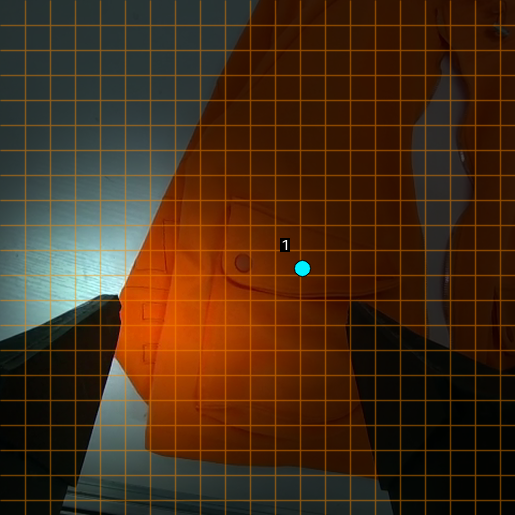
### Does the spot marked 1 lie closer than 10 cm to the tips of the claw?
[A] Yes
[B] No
B

